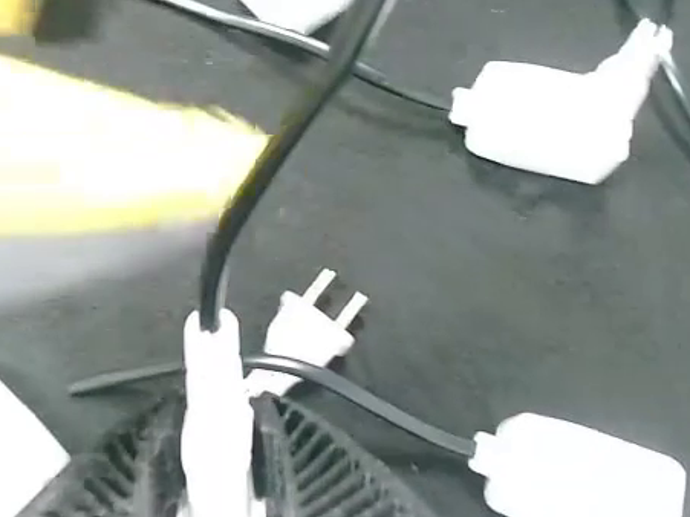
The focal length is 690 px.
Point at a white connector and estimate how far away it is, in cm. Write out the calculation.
Position in the image: (543, 120)
Endpoints: (559, 70), (589, 182)
Size in pixels = √((589 − 559)² + (182 − 70)²) = 116 px
Real size ≈ 3.9 cm
Depth = focal length × real size / size in pixels = 690 × 3.9 / 116 = 23.2 cm
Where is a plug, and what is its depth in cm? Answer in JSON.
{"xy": [577, 484], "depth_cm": 19.0}
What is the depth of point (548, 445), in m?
0.195
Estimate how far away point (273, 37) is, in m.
0.253
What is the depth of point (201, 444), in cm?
11.4
